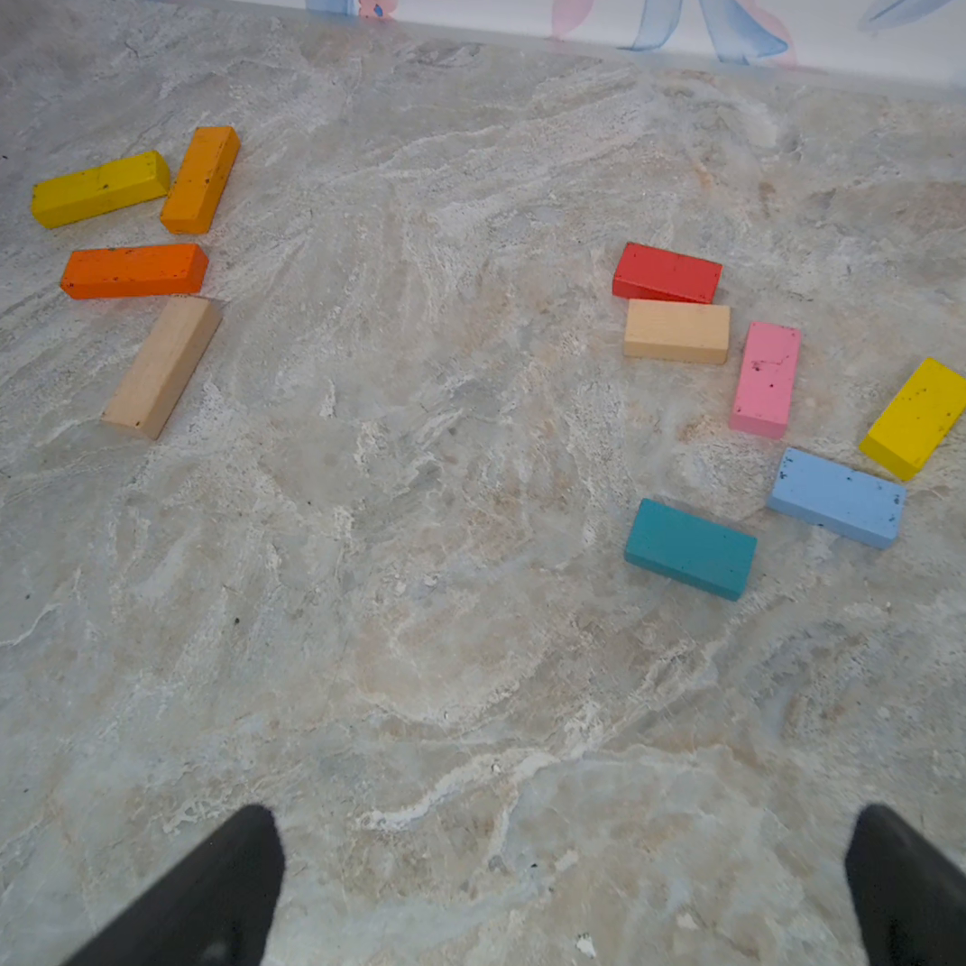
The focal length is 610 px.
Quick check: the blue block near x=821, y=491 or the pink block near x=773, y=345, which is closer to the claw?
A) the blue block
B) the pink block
A)
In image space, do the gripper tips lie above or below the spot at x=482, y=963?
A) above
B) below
A)
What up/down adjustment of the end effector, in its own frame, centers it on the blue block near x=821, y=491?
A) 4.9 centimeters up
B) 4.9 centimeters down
B)
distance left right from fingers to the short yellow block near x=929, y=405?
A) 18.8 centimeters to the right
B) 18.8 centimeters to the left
A)
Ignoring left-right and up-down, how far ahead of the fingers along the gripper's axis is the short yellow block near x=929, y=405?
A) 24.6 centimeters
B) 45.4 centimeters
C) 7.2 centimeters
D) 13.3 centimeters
A)
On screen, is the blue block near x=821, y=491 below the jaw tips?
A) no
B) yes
A)
